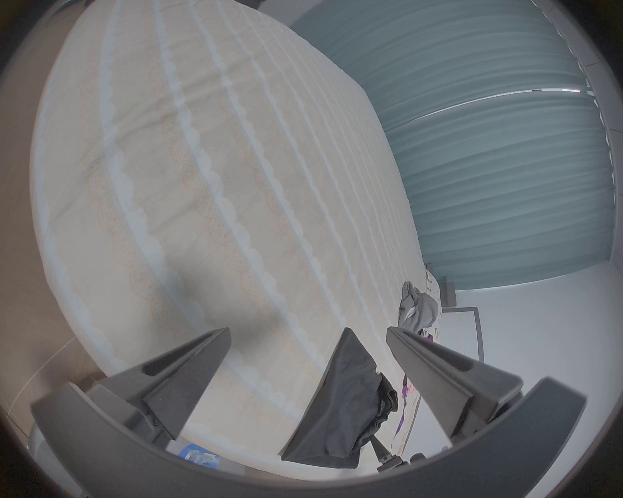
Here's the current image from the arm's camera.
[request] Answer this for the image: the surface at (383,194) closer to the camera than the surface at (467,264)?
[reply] yes
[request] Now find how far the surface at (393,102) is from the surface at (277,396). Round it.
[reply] It comes to 179 cm.
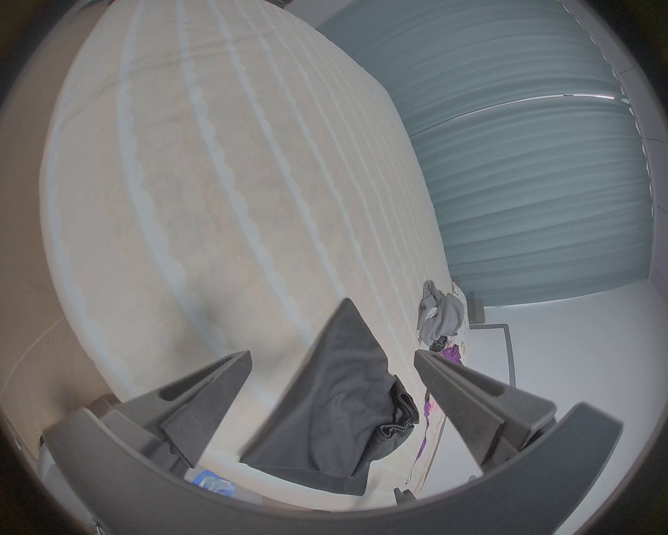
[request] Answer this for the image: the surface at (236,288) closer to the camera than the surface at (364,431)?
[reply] yes
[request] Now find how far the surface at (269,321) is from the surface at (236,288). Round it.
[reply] It comes to 4 cm.
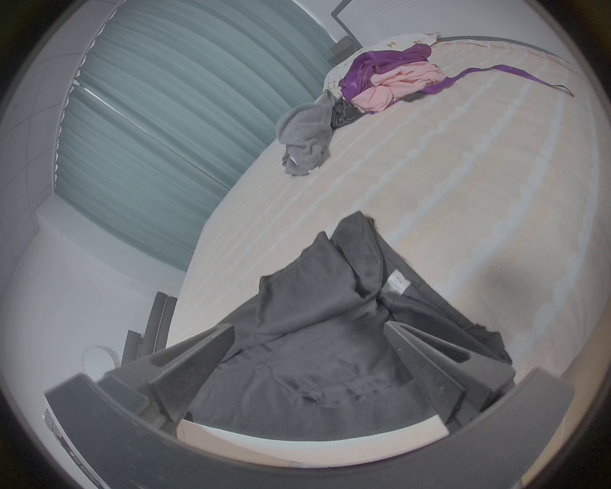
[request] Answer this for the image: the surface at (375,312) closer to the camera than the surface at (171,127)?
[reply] yes
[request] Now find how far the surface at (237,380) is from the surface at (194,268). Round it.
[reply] It comes to 82 cm.
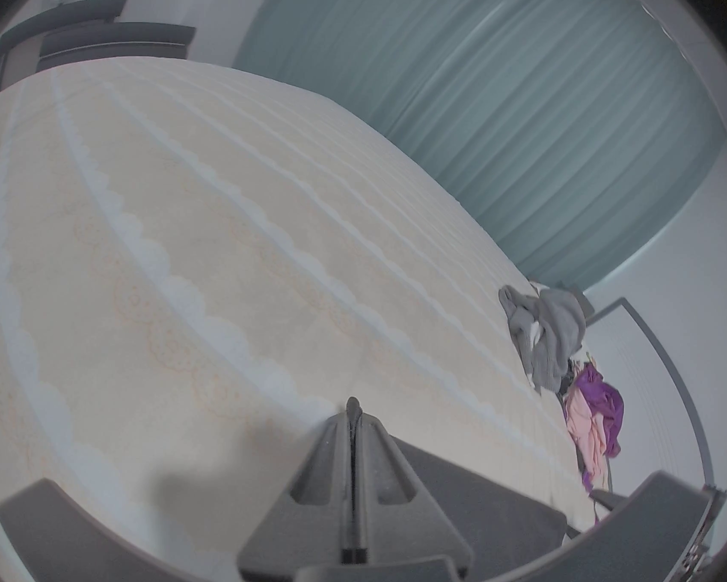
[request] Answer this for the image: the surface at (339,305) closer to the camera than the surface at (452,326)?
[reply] yes
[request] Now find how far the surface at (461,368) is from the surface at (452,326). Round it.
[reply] It comes to 5 cm.
